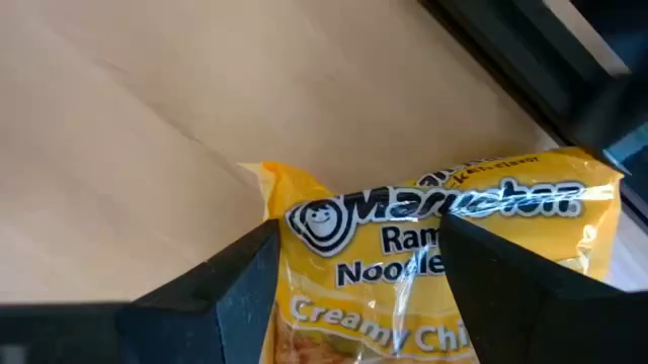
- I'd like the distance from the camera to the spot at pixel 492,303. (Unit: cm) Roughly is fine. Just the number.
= 8
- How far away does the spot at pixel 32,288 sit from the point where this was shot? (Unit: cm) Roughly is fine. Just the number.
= 14
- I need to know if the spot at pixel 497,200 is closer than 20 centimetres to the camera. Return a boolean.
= True
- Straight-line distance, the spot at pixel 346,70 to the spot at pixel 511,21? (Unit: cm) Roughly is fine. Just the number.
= 6
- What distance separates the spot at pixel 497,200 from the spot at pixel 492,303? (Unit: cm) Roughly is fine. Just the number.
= 4
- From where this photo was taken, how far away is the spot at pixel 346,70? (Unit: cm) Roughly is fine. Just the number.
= 12
